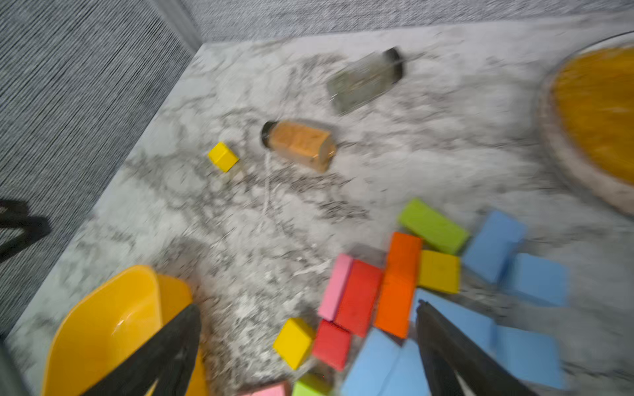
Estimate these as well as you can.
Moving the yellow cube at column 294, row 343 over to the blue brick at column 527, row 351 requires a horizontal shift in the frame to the right.
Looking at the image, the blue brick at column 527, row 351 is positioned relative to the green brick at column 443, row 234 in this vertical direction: down.
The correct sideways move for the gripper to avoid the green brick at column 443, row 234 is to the left.
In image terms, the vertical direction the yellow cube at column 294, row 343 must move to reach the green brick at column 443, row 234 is up.
